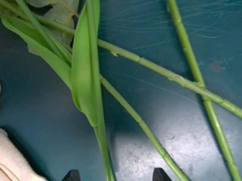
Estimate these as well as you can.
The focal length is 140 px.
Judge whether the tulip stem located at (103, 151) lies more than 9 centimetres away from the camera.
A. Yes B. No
A
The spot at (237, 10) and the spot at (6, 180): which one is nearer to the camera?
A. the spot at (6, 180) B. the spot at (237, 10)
B
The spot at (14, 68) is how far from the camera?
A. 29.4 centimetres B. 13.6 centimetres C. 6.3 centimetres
B
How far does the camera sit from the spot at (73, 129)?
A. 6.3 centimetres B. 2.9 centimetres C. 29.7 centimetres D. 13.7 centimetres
D
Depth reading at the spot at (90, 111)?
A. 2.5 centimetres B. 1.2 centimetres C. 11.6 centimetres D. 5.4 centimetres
C
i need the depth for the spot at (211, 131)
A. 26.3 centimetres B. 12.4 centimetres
B
